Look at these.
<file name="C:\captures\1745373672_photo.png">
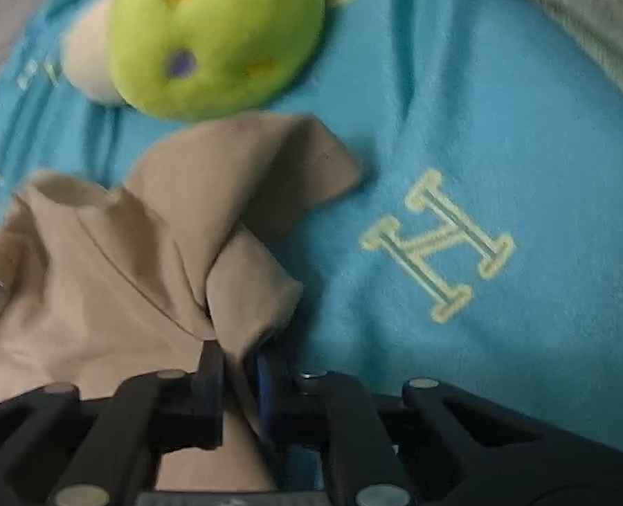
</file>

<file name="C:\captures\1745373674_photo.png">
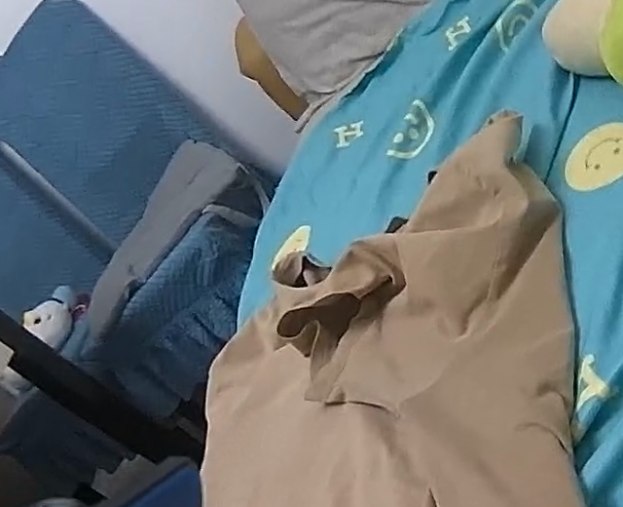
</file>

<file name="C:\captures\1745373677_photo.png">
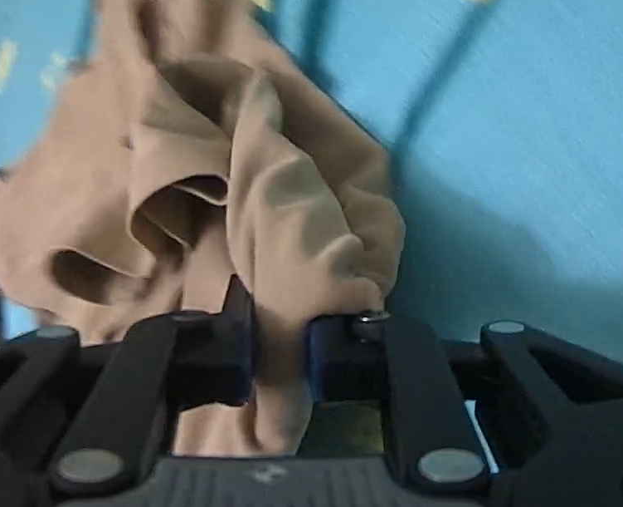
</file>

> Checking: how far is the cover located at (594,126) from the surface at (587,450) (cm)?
roughly 13.0 cm
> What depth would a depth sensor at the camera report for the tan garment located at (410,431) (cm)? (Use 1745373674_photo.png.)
roughly 41.6 cm
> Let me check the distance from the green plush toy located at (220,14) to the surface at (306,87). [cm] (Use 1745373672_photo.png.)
roughly 5.8 cm
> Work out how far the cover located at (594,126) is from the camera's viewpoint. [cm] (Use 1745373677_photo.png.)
roughly 16.6 cm
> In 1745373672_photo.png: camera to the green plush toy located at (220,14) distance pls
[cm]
roughly 22.2 cm
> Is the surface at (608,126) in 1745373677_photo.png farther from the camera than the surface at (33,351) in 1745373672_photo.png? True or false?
false
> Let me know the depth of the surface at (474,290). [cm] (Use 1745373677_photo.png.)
roughly 18.8 cm
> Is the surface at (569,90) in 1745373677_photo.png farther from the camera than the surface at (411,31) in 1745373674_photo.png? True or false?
false
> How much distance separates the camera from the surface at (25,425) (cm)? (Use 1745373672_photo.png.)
roughly 7.0 cm
